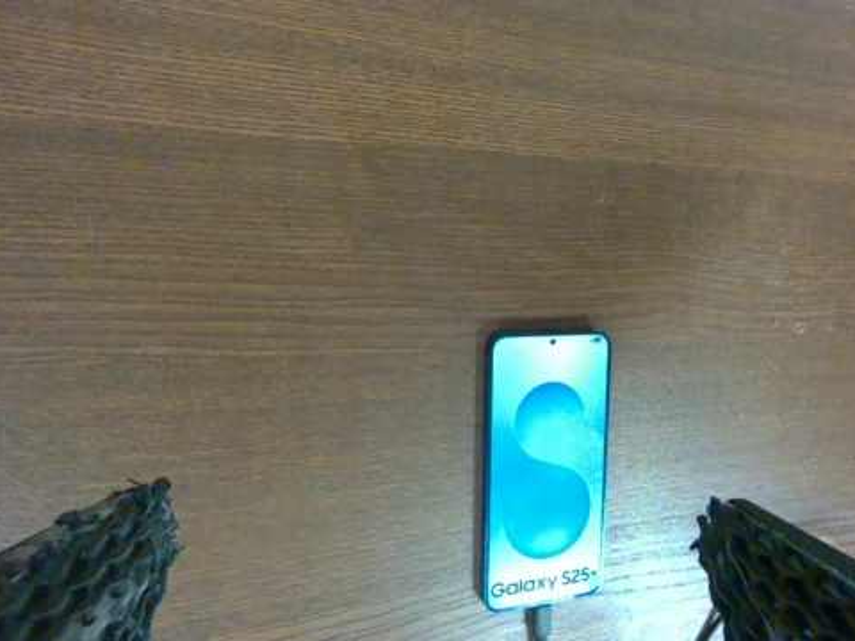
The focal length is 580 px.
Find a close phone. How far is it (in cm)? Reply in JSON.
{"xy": [547, 367], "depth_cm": 32.0}
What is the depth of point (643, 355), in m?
0.35
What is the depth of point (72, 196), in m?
0.25
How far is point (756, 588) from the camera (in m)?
0.08
